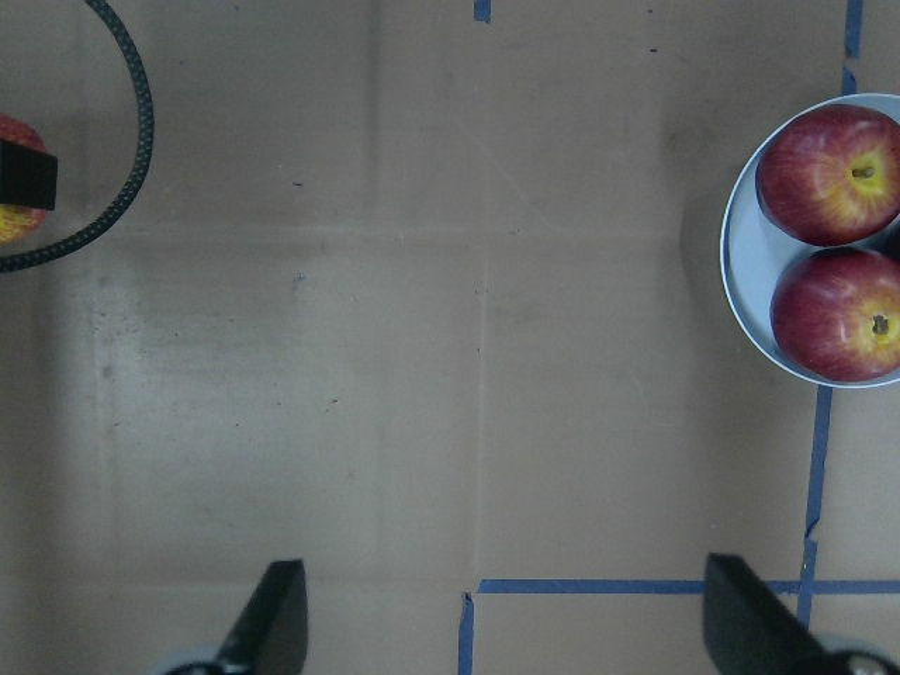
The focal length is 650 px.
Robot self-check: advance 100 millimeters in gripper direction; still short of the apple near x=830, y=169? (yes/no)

yes

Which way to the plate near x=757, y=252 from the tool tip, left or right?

right

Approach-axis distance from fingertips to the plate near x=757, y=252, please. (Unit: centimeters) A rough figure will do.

roughly 27 centimeters

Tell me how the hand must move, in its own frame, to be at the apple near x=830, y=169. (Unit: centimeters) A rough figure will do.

19 centimeters right, 13 centimeters up and 21 centimeters forward

